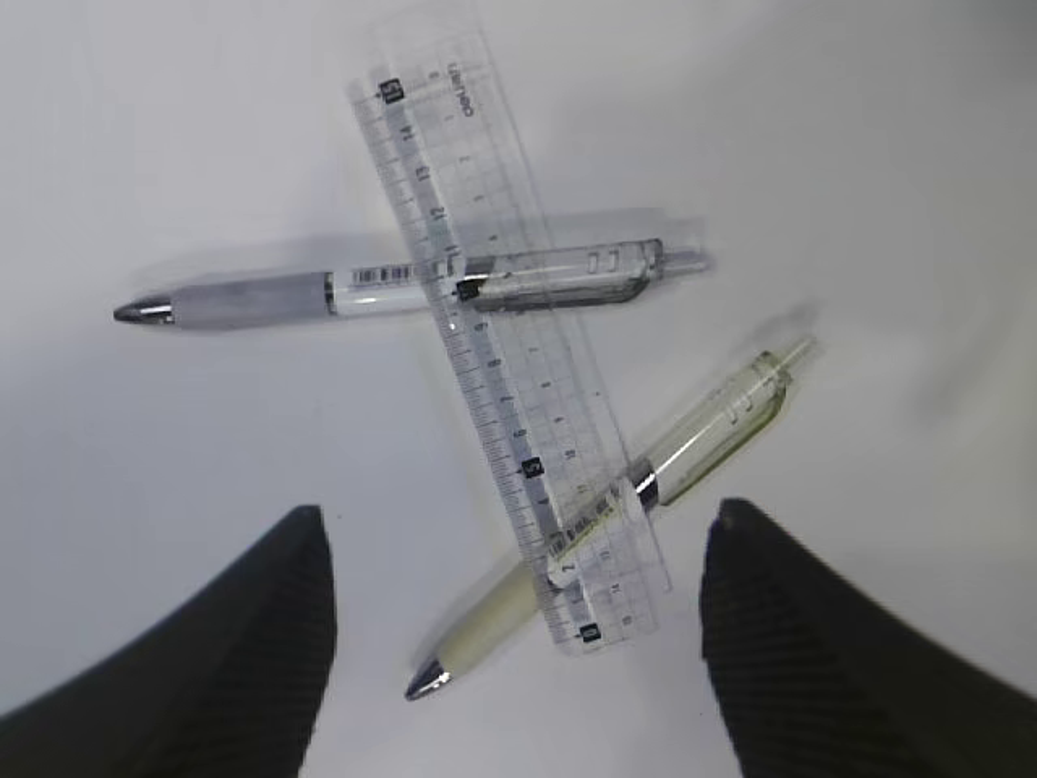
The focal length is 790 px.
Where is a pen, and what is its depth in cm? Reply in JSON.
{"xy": [747, 401], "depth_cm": 20.8}
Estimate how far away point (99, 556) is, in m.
0.22
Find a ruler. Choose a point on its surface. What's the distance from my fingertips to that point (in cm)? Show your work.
Where the fingertips would meet: pixel (513, 524), depth ≈ 12.1 cm
Ruler: pixel (430, 109), depth ≈ 20.0 cm
Forward = object depth - fingertip depth = 20.0 - 12.1 = 7.9 cm
Right of the fingertips ≈ -2.2 cm
Down from the fingertips ≈ -8.8 cm
Total distance = sqrt(forward^2 + right^2 + down^2) = sqrt(7.9^2 + (-2.2)^2 + (-8.8)^2) = 12.0 cm
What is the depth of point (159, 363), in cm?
21.2
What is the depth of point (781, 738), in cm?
9.1
